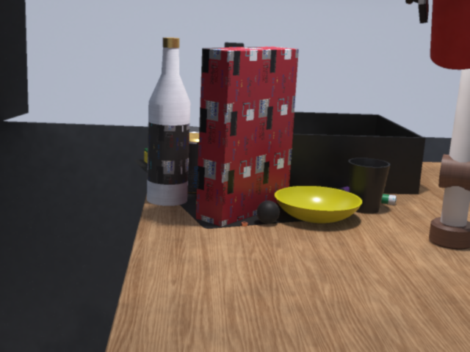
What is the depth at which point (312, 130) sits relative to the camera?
1.619 metres

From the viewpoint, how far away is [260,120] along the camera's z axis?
3.728 ft

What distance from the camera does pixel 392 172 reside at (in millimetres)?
1356

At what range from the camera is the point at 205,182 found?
1.117m

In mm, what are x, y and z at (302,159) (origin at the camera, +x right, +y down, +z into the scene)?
(137, -33, 1328)

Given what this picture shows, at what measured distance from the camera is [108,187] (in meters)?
3.907

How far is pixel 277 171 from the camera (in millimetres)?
1207

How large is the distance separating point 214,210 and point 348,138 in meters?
0.365

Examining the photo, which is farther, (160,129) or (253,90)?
(160,129)

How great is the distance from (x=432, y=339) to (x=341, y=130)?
921mm

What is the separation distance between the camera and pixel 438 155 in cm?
530.1

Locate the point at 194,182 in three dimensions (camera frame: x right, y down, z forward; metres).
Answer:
(-0.078, 0.012, 1.285)

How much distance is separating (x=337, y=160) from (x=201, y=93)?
14.77 inches

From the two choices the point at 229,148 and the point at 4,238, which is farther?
the point at 4,238

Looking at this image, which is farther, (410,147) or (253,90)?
(410,147)

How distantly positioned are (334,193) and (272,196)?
0.121 meters

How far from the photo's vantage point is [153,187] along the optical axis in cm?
121.1
